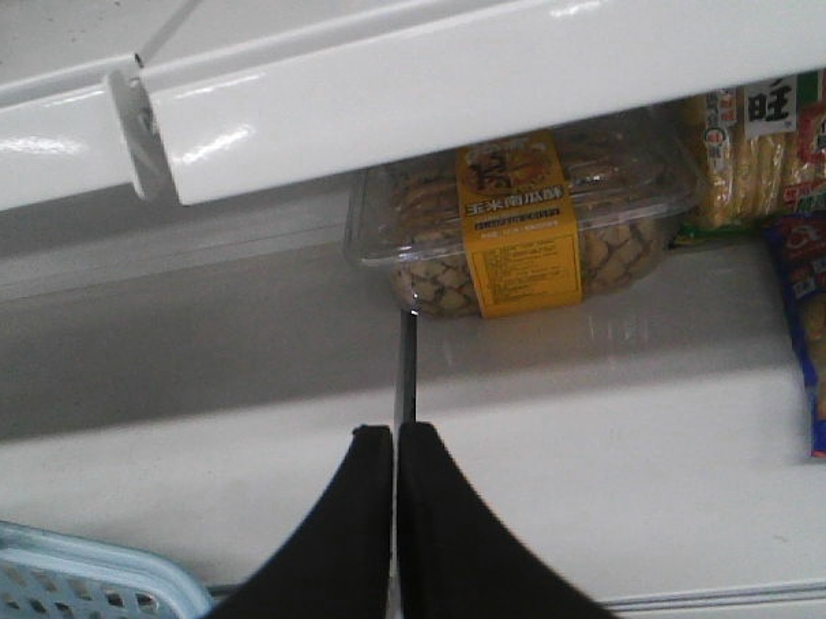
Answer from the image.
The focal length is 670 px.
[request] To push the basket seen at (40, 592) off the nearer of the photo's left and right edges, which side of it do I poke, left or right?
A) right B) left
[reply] A
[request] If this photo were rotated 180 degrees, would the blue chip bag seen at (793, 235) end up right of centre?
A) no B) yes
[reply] A
